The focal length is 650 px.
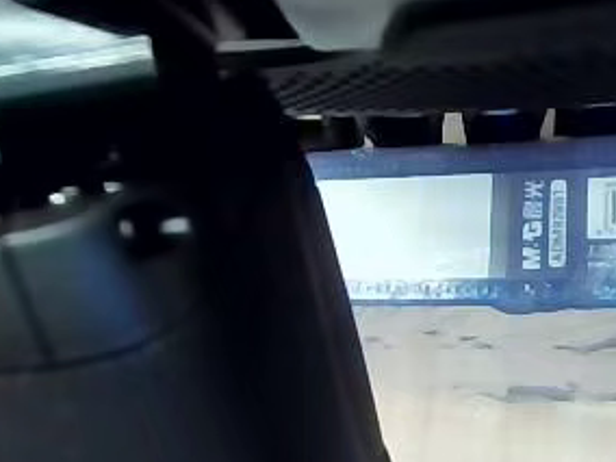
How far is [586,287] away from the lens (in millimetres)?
117

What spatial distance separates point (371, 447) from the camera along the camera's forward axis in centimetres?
7.2

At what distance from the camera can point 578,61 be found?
0.067 m

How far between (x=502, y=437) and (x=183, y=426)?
0.241 m

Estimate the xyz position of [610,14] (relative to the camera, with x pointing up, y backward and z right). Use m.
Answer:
(0.019, -0.055, 0.026)

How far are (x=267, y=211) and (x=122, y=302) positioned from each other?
16 mm

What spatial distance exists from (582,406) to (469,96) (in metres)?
0.219

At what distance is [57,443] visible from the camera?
5.6 centimetres

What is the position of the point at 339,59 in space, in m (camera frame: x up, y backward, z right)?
(0.017, -0.066, 0.003)

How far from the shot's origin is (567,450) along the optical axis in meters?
0.252

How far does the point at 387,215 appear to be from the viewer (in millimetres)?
130

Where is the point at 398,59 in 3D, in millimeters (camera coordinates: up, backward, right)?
(17, -66, 9)

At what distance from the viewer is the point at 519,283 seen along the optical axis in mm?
122

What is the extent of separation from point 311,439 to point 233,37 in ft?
0.122

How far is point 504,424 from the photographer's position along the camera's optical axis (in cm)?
26.7

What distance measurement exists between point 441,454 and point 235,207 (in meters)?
0.242

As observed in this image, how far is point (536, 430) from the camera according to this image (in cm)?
26.1

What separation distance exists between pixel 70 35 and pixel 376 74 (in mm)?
29
